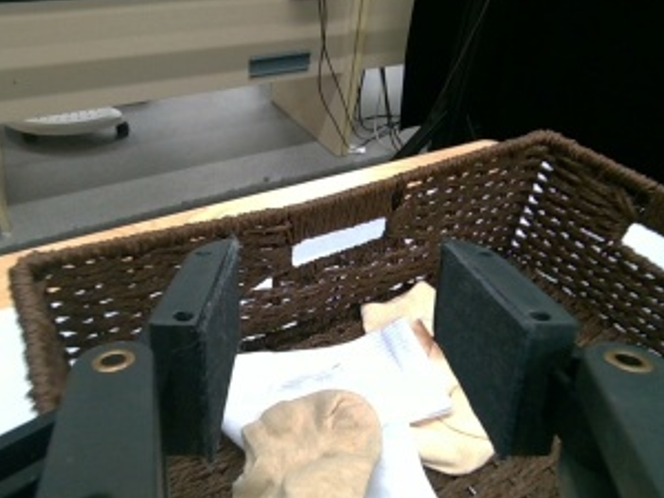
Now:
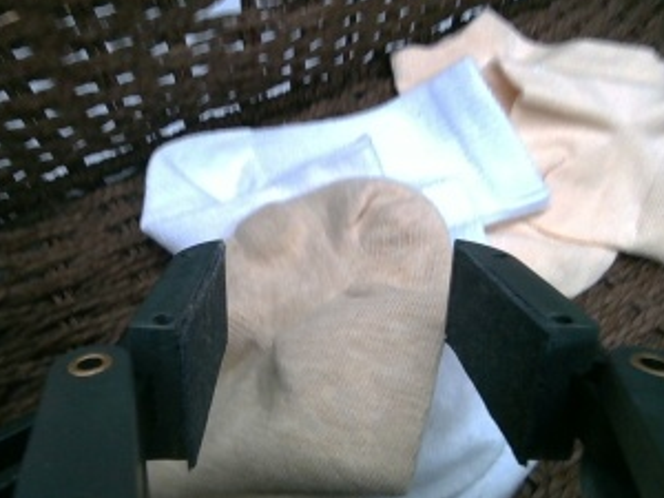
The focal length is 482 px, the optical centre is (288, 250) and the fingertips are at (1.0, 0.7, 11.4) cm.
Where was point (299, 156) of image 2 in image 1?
[300, 372]
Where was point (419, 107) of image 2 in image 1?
[376, 343]
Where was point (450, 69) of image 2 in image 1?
[395, 320]
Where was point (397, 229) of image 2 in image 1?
[352, 420]
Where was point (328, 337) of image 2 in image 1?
[310, 476]
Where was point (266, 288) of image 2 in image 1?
[279, 451]
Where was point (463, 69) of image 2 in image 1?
[401, 322]
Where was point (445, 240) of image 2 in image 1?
[378, 428]
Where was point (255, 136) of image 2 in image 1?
[274, 355]
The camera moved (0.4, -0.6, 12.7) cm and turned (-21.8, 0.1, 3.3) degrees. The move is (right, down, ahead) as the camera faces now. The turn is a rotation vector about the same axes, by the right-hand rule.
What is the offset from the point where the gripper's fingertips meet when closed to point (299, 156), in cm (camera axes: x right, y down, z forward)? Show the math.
Match in image 1: (300, 372)
Lens distortion: small, but there's too little parallax to triangulate reliably
Depth by eye ≈ 19.2 cm
Right of the camera = (x − centre x) × depth / focal length = (299 − 288) × 19.2 / 482 = 0.4 cm
Down from the camera = (y − centre y) × depth / focal length = (156 − 250) × 19.2 / 482 = -3.7 cm
From the fingertips = (right, down, depth) − fingertips = (0.4, -3.7, 19.2) − (1.0, 0.7, 11.4) = (-0.6, -4.4, 7.8) cm
Between the fingers? no
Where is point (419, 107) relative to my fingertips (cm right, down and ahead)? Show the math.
Match in image 1: (376, 343)
Lens distortion: small
Corrected for the turn = (376, 343) rotated by (21.8, -0.1, -3.3) degrees = (375, 152)
Shift in y = 152 − 107 = 45 px
Pixels from centre = 152 − 250 = -98 px
Depth = (focal length × move down − pixels from centre × move ahead) / shift = (482 × (-0.6) − (-98) × 12.7) / 45 = (-289.2 − (-1244.6)) / 45 = 955.4 / 45 = 21.2 cm
Right of the camera = (x − centre x) × depth / focal length = (419 − 288) × 21.2 / 482 = 5.8 cm
Down from the camera = (y − centre y) × depth / focal length = (107 − 250) × 21.2 / 482 = -6.3 cm
From the fingertips = (right, down, depth) − fingertips = (5.8, -6.3, 21.2) − (1.0, 0.7, 11.4) = (4.8, -7.0, 9.8) cm
Between the fingers? no
